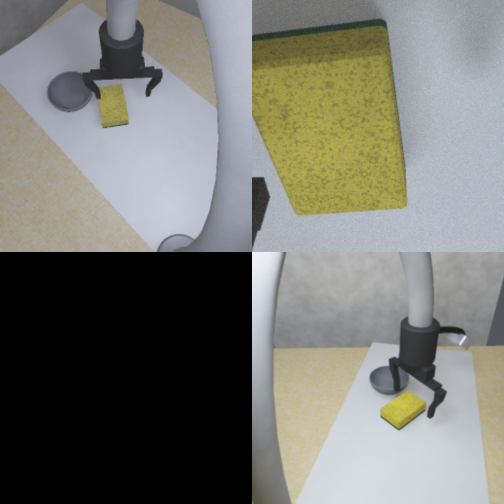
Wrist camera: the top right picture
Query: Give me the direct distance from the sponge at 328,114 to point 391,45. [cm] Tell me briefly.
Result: approx 4 centimetres
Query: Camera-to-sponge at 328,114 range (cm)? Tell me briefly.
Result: It's 16 centimetres away.
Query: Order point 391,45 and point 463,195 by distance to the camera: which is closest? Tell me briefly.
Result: Point 391,45, by the look of it.
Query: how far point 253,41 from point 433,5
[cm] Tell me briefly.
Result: Looks like 8 centimetres.
